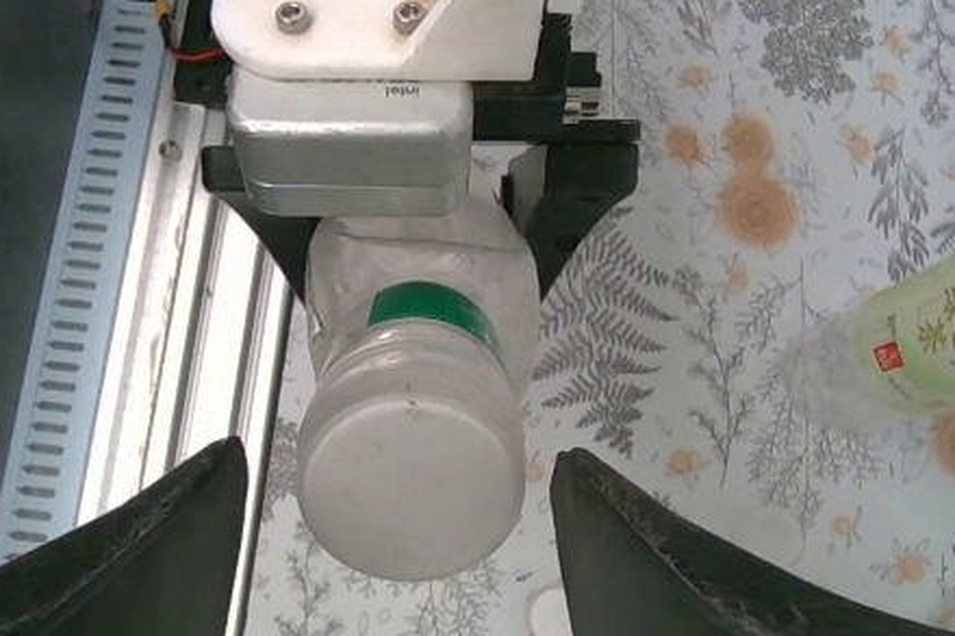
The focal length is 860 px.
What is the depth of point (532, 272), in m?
0.219
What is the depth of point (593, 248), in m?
0.479
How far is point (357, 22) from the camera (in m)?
0.143
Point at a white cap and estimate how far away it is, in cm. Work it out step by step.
Pixel: (413, 465)
Endpoints: (303, 518), (519, 415)
Size in pixels = √((519 - 303)² + (518 - 415)²) = 239 px
Physical size ≈ 4.1 cm
Depth = focal length · physical size / size in pixels = 860 · 4.1 / 239 = 14.8 cm
